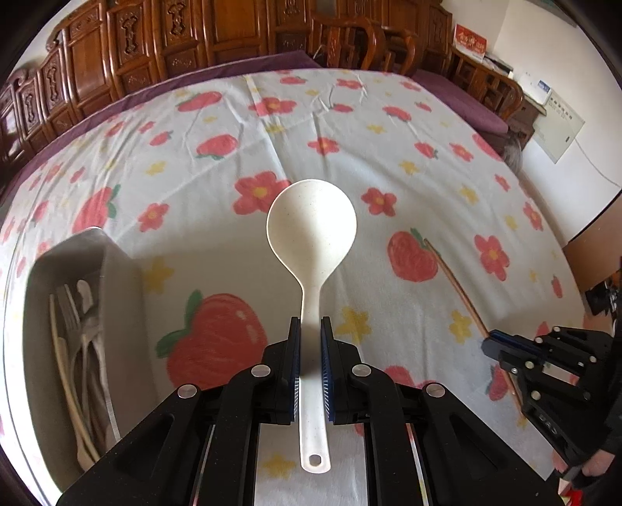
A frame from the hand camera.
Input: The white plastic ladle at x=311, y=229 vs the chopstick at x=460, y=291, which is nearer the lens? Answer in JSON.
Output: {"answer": "white plastic ladle"}
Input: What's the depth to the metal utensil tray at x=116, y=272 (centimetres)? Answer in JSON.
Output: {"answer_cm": 12.0}
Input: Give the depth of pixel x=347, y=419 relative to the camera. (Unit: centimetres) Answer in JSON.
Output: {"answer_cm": 6.4}
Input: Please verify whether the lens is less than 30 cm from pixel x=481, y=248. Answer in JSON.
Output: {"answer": true}
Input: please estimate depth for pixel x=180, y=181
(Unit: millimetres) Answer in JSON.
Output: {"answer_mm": 209}
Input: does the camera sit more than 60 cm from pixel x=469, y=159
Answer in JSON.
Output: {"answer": false}
